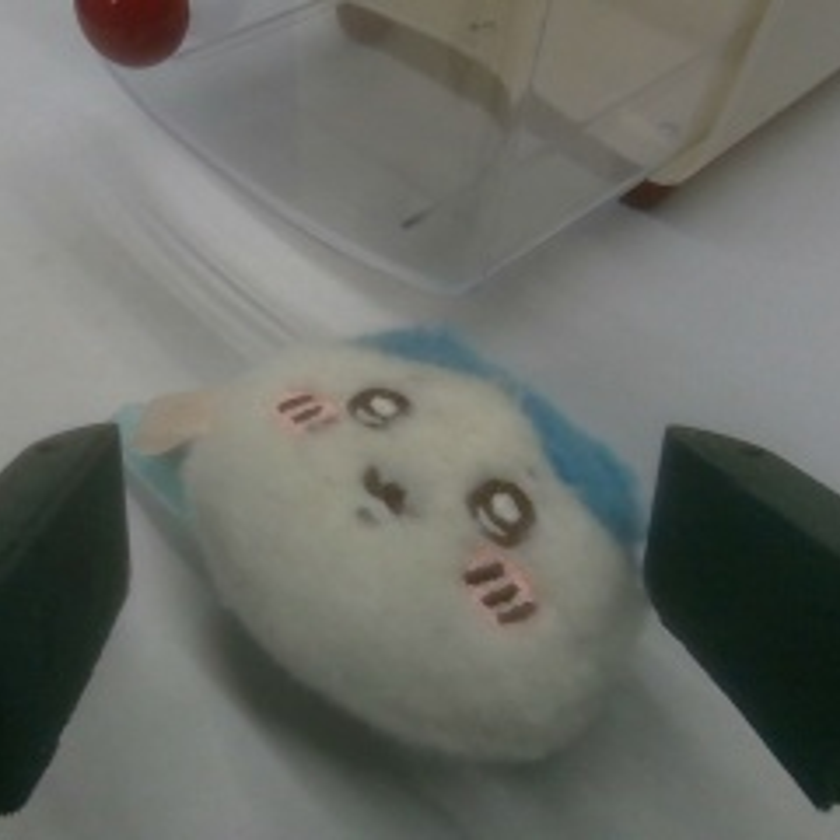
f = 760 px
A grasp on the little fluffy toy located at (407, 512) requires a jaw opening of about 63 millimetres.
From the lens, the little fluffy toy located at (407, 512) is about 93 millimetres away.
